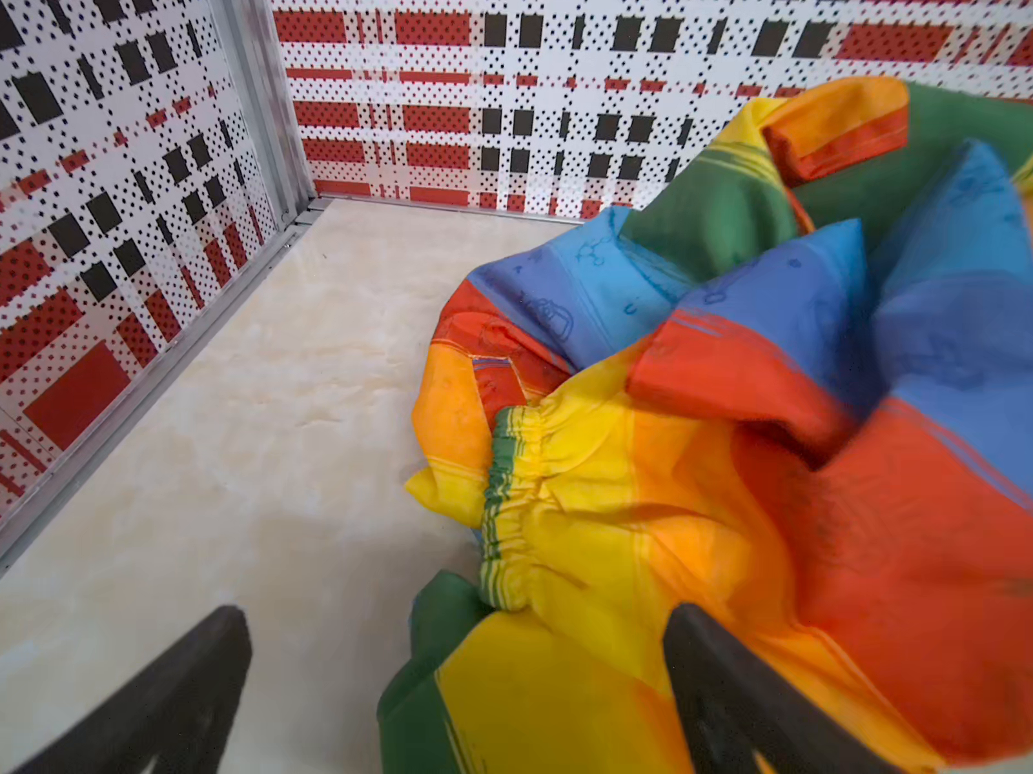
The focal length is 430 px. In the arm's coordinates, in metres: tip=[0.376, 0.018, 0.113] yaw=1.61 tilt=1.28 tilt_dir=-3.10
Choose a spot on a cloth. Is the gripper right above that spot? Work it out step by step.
Cloth: pixel (749, 417)
Going straight down, the gripper lands at: (455, 694)
Error right in the picture ≈ 0.087 m
Error up in the picture ≈ 0.050 m
Picture right, in the arm's axes = (cos(yaw), sin(yaw)) = (cos(1.61), sin(1.61)) = (-0.039, 0.999)
Picture up, in the arm's axes = (-sin(yaw), cos(yaw)) = (-0.999, -0.039)
Move = error right * picture right + error up * picture up = 0.087 * (-0.039, 0.999) + 0.050 * (-0.999, -0.039) = (-0.053, 0.085) m
Target = tip + move = (0.376, 0.018) + (-0.053, 0.085) = (0.323, 0.103) m
Length of the move = sqrt((-0.053)^2 + 0.085^2) = 0.100 m
Lined up (within 0.02 m)? 0.100 >= 0.02, so no
